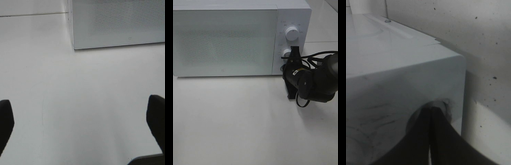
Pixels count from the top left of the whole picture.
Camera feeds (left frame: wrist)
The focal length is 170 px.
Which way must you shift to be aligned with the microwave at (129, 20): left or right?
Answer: Measured against the claw, the microwave at (129, 20) lies right.
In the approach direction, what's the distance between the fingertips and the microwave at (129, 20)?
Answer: In the pointing direction, the distance still to close between the jaws and the microwave at (129, 20) is 40.3 cm.
